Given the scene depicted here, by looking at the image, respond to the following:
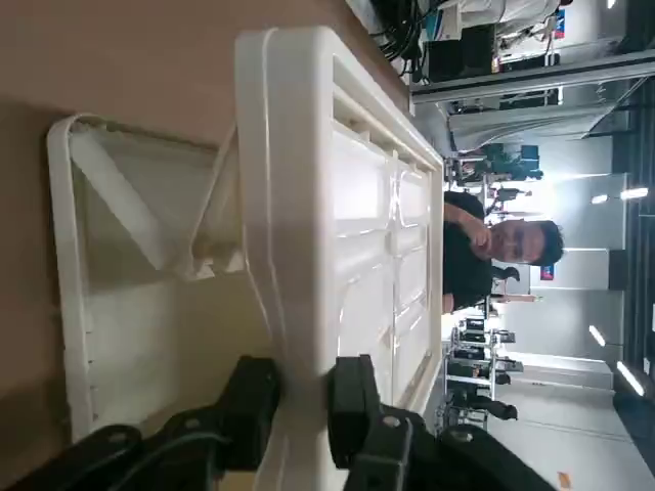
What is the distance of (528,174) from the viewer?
20.289ft

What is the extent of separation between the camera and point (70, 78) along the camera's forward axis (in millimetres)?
220

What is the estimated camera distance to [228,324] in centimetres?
33.4

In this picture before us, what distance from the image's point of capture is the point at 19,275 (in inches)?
7.78

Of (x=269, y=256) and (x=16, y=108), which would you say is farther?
(x=16, y=108)

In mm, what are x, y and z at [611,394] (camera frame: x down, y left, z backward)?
(2187, -4241, -5926)

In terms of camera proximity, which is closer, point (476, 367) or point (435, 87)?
point (435, 87)

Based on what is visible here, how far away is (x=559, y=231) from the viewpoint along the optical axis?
4.567 ft

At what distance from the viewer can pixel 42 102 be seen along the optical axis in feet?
0.68

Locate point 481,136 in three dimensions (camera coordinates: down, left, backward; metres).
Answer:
(-1.888, -2.512, -6.569)

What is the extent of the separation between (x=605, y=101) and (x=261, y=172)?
710.2 centimetres

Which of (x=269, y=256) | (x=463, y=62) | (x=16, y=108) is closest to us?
(x=269, y=256)

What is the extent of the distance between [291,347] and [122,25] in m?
0.24

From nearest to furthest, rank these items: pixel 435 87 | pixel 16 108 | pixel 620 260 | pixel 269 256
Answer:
1. pixel 269 256
2. pixel 16 108
3. pixel 435 87
4. pixel 620 260

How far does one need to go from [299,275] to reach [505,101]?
721.6cm

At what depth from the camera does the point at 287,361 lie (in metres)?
0.13

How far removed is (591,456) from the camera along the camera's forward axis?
5.41 m

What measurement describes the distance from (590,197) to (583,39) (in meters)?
2.21

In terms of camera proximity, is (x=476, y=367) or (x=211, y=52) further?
(x=476, y=367)

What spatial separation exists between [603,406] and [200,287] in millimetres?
7262

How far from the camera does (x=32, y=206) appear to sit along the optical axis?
20.2cm

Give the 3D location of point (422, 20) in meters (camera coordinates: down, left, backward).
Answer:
(-0.483, -0.193, -0.828)

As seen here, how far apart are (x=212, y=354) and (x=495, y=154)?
6.88 m
